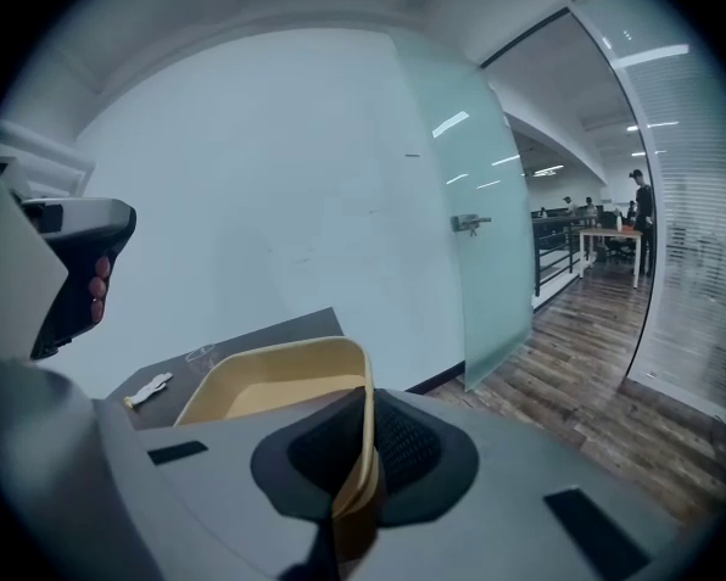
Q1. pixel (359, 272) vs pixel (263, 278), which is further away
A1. Pixel (359, 272).

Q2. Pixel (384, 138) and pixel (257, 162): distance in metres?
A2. Approx. 0.652m.

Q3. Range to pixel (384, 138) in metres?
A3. Approx. 0.835m.

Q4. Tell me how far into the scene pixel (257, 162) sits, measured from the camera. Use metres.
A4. Approx. 0.690m.

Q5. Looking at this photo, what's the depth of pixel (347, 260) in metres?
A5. Approx. 0.881m.

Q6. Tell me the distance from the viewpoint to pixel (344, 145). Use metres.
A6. Approx. 0.787m.

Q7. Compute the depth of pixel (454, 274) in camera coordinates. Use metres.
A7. Approx. 1.091m.

